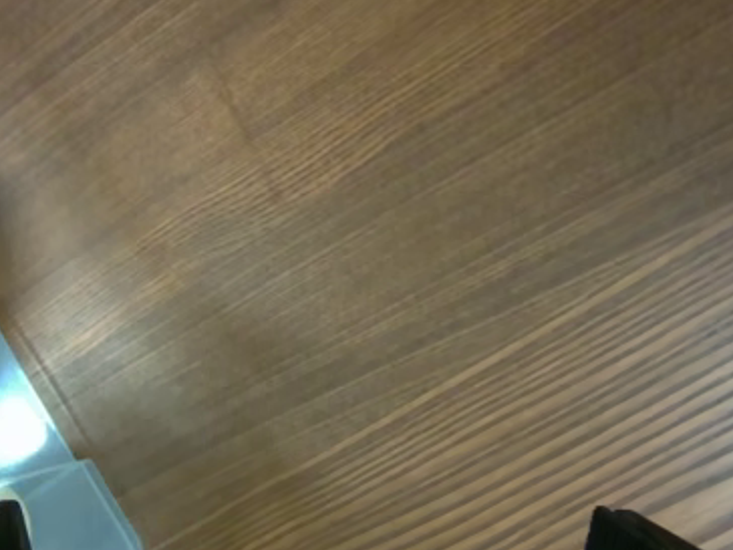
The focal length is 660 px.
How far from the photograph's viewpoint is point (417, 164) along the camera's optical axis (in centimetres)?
34.4

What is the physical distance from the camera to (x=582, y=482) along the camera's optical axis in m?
0.327

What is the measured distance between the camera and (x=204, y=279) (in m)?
0.360

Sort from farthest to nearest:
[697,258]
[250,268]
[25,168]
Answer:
[25,168], [250,268], [697,258]

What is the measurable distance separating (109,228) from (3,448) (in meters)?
0.131

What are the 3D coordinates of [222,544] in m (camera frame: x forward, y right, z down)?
(0.354, -0.080, 0.151)

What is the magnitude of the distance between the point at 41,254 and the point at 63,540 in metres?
0.164

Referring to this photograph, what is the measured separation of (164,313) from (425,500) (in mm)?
176

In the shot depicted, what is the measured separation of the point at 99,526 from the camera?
342mm

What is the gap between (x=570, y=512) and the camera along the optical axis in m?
0.328

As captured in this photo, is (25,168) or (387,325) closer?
(387,325)

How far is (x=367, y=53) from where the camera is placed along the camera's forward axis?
35.0 centimetres

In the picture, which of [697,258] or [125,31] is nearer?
[697,258]

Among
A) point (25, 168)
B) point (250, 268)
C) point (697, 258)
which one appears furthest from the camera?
point (25, 168)

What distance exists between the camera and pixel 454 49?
0.343m

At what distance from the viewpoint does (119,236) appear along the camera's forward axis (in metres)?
0.369

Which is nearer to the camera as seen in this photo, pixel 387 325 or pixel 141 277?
pixel 387 325

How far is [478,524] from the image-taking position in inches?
13.17

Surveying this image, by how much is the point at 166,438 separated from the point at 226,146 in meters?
0.168

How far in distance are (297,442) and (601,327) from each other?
6.57 inches

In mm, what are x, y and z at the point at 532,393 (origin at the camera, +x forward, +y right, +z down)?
(332, 83, 60)

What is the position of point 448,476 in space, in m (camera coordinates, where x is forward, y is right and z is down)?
(0.337, 0.042, 0.104)

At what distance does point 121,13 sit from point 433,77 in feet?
0.608
